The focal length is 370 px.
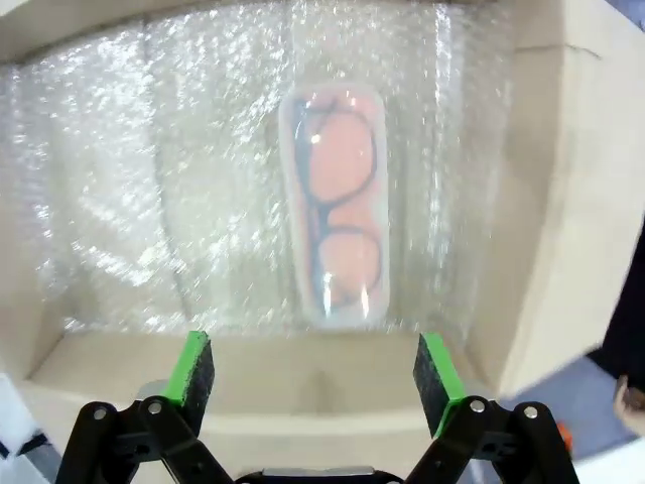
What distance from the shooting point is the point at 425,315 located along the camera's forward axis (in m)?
0.261

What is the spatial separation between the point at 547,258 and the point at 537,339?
0.057 meters

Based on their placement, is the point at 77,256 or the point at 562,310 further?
the point at 77,256

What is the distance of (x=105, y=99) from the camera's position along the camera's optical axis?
0.207 metres

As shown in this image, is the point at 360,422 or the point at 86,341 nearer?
the point at 360,422

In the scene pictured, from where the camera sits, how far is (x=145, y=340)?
269 mm

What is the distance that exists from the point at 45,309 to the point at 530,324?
36.6 centimetres

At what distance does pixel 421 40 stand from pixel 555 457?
0.711 ft

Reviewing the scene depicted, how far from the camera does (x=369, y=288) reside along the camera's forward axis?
24.2cm

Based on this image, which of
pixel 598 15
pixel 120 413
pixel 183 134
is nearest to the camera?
pixel 120 413

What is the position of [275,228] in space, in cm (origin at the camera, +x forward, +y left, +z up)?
(24.7, 3.2, 1.4)

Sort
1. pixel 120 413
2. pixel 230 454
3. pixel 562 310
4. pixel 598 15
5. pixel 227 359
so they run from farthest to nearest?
pixel 230 454
pixel 227 359
pixel 562 310
pixel 598 15
pixel 120 413

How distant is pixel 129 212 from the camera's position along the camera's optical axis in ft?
0.794

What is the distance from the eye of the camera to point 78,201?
23.7 centimetres

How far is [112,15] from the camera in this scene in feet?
0.556

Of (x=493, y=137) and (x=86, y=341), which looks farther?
(x=86, y=341)

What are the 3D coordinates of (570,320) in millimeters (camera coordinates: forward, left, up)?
(192, -158, -45)

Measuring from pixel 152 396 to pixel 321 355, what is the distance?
171mm

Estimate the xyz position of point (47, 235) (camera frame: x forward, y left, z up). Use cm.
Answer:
(24.6, 23.3, 1.1)

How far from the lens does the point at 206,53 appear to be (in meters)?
0.200

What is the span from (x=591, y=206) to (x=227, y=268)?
0.238 metres

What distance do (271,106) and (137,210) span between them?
0.402ft

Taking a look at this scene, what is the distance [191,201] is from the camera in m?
0.240
